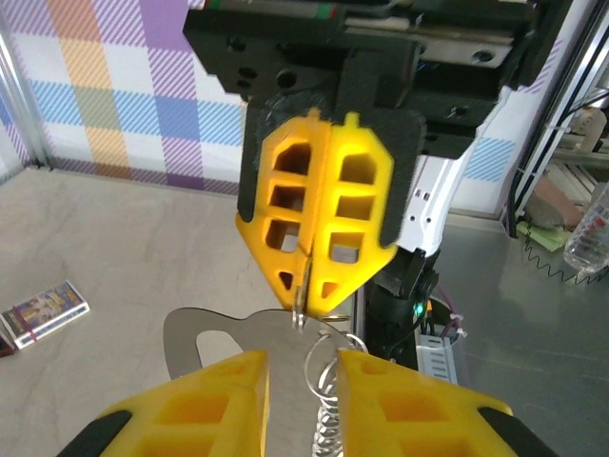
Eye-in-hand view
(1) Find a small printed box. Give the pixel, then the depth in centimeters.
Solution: (43,309), 49.3 cm
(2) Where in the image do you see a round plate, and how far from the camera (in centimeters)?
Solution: I'd need a view that shows the round plate, and this one doesn't.
